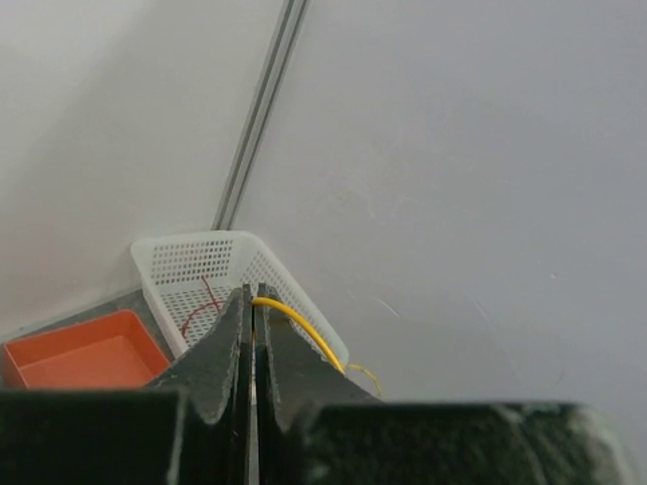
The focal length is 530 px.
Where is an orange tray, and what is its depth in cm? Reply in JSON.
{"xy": [109, 351], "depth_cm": 81.8}
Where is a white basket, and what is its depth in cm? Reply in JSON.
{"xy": [174, 263], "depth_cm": 95.9}
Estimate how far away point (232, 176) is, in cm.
99.6
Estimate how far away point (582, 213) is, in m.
0.648
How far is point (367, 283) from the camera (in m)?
0.882
